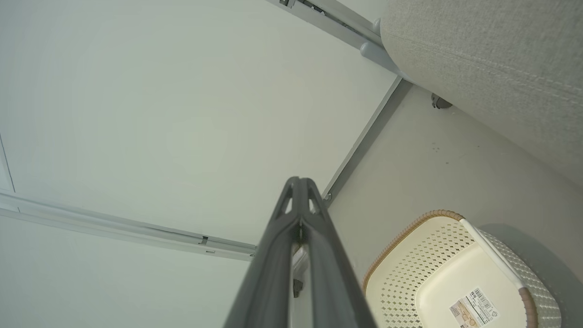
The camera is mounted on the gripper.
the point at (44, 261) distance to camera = 70 centimeters
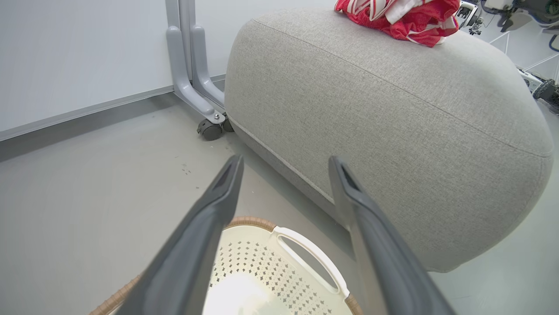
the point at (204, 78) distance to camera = 66 centimeters
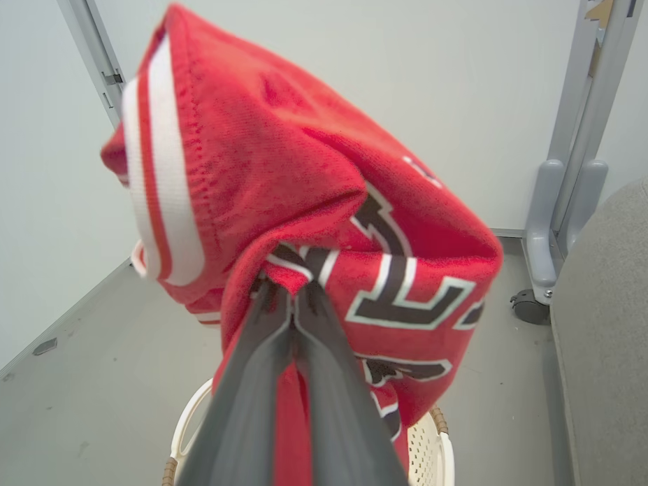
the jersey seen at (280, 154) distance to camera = 9 centimeters
